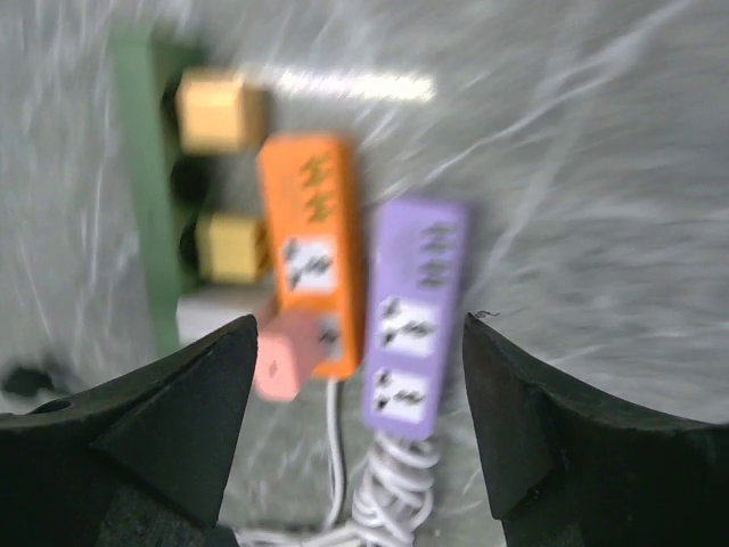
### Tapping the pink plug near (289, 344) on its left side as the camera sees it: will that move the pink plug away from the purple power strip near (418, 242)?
no

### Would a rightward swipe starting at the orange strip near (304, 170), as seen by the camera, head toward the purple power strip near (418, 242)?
yes

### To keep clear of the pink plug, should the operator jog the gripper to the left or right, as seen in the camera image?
right

